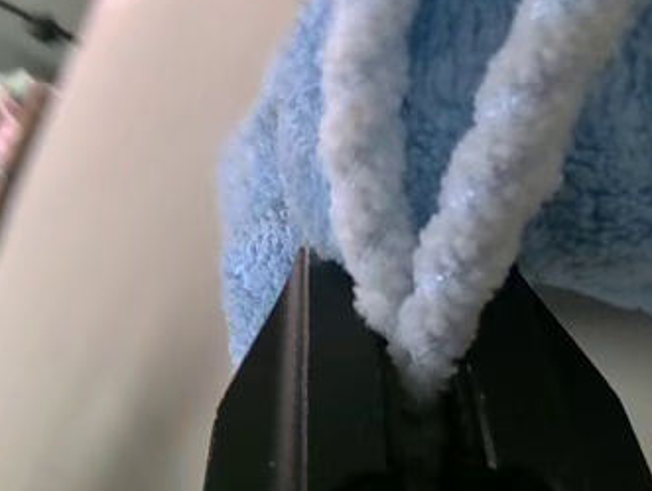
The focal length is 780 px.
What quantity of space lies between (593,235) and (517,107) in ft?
0.076

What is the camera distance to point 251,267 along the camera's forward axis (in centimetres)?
11.6

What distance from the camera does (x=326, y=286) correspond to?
2.60 inches

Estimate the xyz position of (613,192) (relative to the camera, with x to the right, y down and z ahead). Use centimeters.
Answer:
(2.7, -0.5, 7.4)

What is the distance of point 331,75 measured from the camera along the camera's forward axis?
65 millimetres

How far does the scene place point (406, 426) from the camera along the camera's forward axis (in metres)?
0.065

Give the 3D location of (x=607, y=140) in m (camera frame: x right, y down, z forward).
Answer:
(0.027, -0.010, 0.074)

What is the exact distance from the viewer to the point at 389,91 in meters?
0.065

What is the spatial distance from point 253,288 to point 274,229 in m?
0.011

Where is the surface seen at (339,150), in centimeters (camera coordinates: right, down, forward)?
(0.1, -0.8, 6.6)

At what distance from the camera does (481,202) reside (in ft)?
0.199

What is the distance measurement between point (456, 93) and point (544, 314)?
21 millimetres

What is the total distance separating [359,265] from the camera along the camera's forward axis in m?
0.067

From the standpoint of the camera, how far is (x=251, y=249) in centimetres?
11.7

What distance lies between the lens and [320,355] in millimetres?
62
